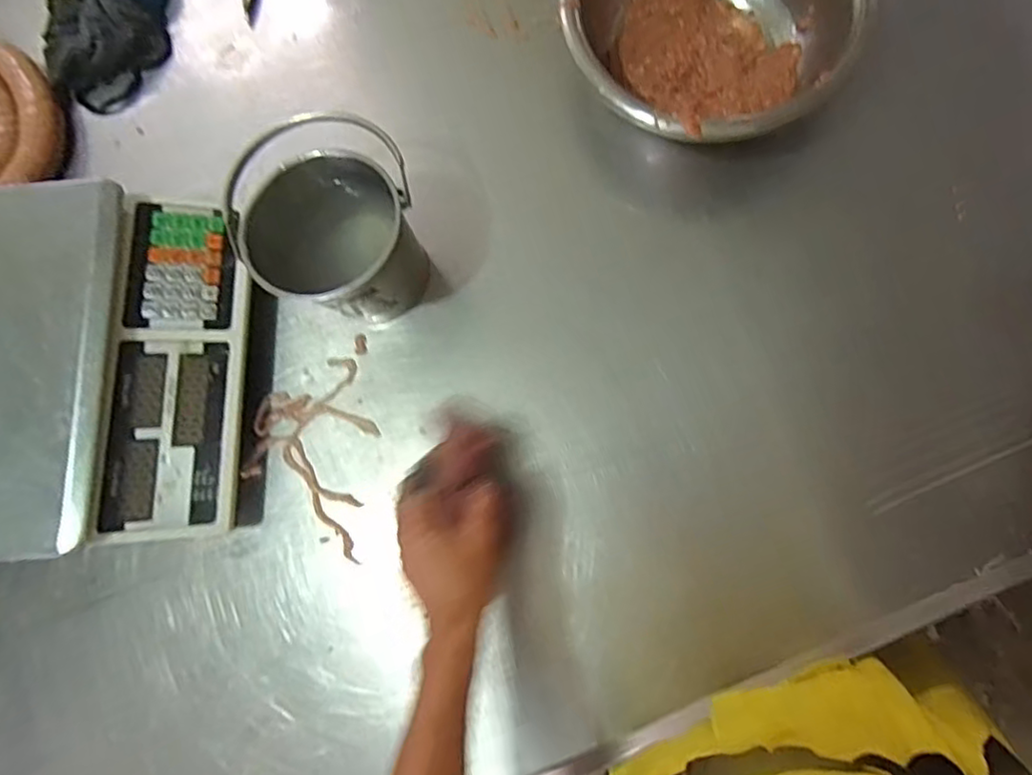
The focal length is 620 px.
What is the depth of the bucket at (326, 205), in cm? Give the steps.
Edges: (346, 113), (346, 316)
Real size ≈ 19.5 cm
Size in pixels = 316 - 113 = 203 px
Distance = focal length * real size / size in pixels = 620 * 19.5 / 203 = 59.6 cm
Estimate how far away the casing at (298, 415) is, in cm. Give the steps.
Edges: (364, 335), (330, 533)
Real size ≈ 20.1 cm
Size in pixels = sqrt((364 - 330)^2 + (533 - 335)^2) = 201 px
Distance = focal length * real size / size in pixels = 620 * 20.1 / 201 = 62.0 cm
